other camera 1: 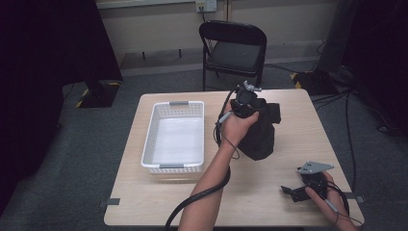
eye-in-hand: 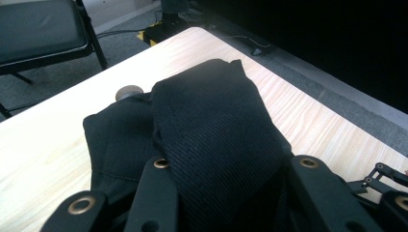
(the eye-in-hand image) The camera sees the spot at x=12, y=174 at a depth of 27.8 cm.
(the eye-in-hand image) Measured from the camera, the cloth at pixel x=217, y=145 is 7.3 cm away.
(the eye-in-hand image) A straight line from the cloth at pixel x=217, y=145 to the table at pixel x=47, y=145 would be 33.2 cm long.
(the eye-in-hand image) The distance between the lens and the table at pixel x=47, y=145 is 30.5 cm.
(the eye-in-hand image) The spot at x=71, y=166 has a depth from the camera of 29.1 cm.
